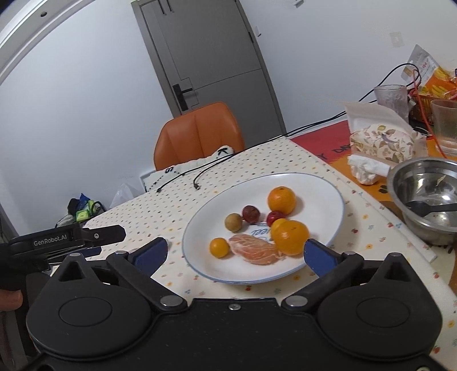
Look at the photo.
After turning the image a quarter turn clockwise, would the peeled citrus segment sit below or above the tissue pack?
Above
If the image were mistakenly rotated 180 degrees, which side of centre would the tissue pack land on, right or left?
Left
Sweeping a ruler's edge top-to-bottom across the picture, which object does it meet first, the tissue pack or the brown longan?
The tissue pack
